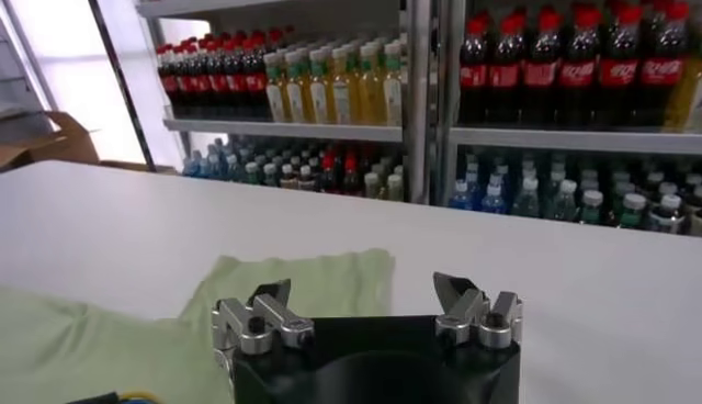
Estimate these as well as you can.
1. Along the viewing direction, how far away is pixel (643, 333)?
24.4 cm
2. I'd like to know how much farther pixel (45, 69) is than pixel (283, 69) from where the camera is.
138.7 cm
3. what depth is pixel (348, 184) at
107.6 cm
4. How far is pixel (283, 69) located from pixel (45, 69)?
239.2 cm
